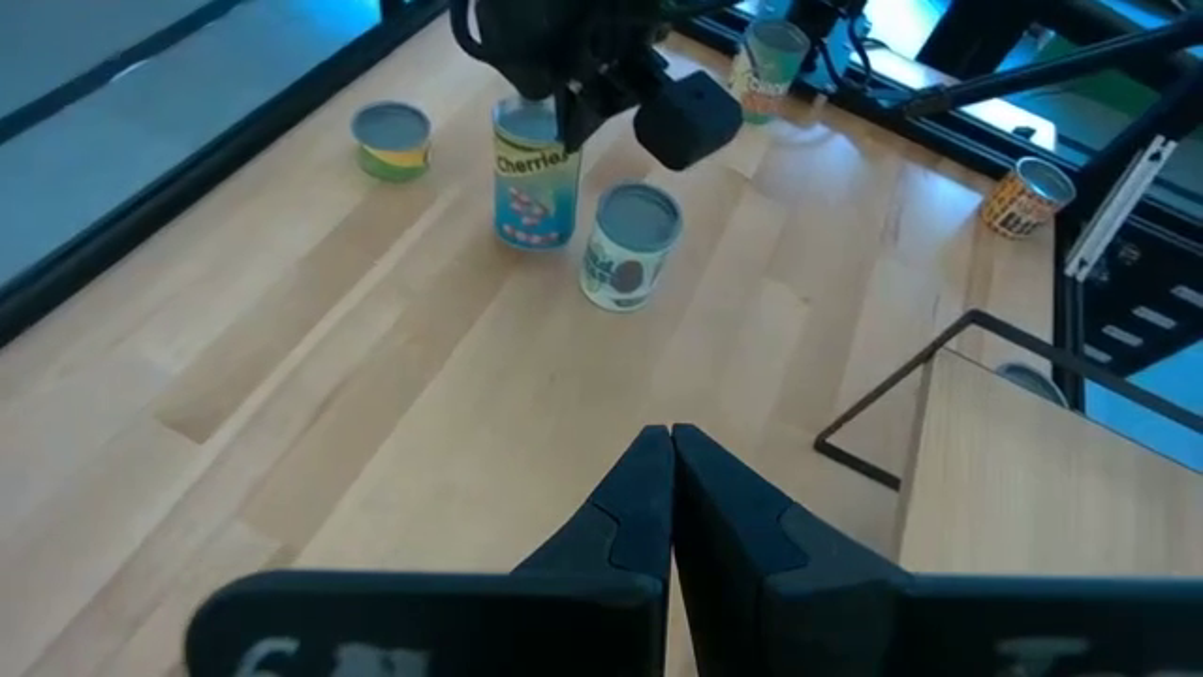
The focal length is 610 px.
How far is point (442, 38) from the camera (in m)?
0.645
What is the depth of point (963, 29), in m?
1.004
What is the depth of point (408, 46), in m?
0.627
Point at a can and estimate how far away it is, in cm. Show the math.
Pixel: (636, 228)
Edges: (614, 309), (648, 186)
Apparent span = √((648 - 614)² + (309 - 186)²) = 128 px
Actual span ≈ 9.9 cm
Depth = focal length · actual span / apparent span = 610 · 9.9 / 128 = 47.2 cm
